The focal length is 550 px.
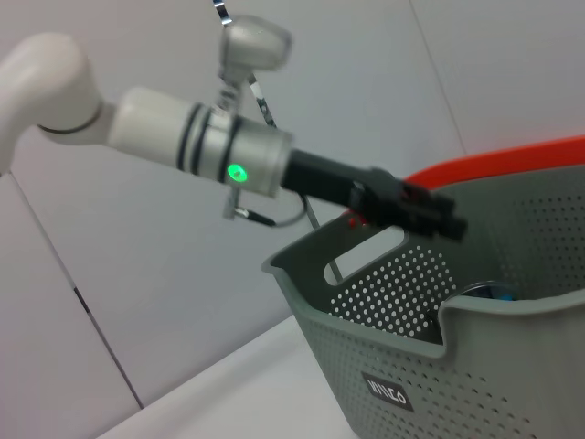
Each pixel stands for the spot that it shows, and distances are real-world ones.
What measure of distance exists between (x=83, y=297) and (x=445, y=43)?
2.093 feet

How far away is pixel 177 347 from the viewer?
0.918m

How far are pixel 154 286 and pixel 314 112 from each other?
1.243 ft

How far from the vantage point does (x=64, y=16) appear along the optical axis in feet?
2.744

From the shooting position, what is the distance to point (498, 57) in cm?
53.2

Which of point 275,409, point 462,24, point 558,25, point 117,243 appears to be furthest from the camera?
point 117,243

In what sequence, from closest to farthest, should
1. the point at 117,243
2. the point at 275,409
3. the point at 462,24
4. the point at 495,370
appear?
the point at 495,370, the point at 462,24, the point at 275,409, the point at 117,243

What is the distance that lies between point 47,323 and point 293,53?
0.550 m

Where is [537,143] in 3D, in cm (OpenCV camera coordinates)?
(22.8, -7.4, 53.2)

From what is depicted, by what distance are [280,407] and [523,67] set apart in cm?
46.7

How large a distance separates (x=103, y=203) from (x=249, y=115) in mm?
280

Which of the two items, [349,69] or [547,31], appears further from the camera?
[349,69]

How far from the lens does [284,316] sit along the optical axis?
98.2cm

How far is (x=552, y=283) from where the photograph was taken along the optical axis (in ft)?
1.869

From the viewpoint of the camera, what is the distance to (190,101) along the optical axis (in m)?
0.910

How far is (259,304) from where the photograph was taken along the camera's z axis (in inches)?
38.04

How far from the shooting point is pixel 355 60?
72.1 centimetres

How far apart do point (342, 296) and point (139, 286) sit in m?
0.424

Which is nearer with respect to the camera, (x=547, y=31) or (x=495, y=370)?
(x=495, y=370)

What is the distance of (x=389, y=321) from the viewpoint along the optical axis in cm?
61.7

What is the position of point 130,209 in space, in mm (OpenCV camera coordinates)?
(-267, -18, 882)

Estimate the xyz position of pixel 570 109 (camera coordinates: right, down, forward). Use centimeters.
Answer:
(23.9, -9.8, 49.1)
